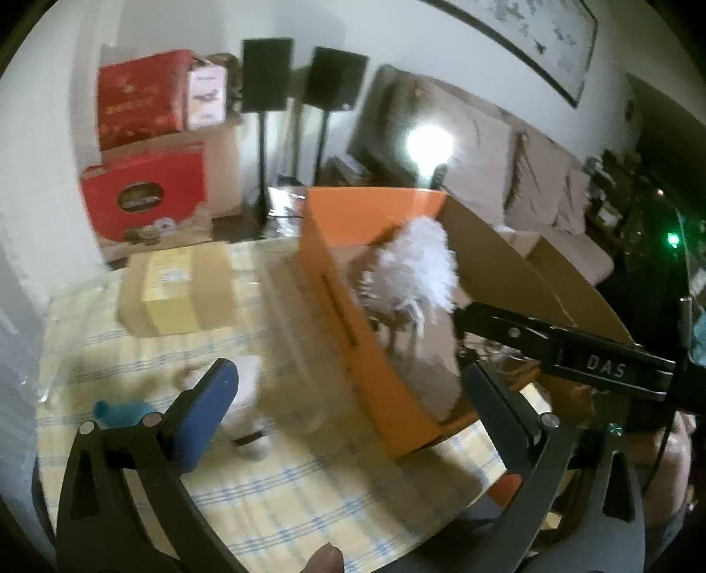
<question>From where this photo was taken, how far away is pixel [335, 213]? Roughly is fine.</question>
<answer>35 cm</answer>
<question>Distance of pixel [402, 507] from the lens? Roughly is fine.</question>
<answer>17 cm</answer>
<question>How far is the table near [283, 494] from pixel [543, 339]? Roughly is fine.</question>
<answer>21 cm</answer>
